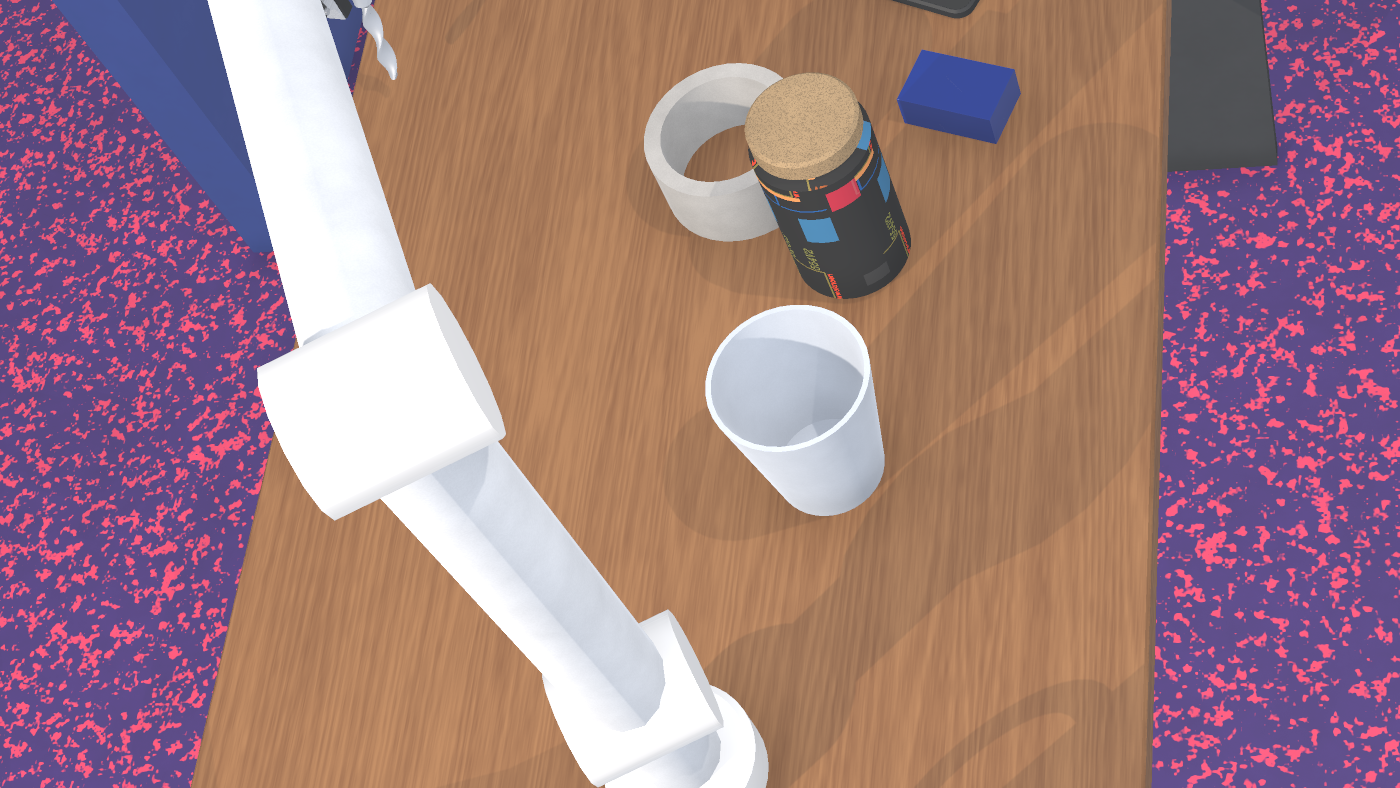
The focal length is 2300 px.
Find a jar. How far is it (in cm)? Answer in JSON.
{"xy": [827, 185], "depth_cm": 123.6}
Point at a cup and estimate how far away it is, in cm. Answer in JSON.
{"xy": [797, 401], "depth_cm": 128.0}
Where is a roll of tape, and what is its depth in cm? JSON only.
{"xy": [690, 128], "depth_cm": 140.6}
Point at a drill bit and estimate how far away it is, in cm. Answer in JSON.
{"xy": [376, 30], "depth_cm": 146.0}
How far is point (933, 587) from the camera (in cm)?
123.0
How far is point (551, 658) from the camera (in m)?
1.01
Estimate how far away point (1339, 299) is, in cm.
225.5
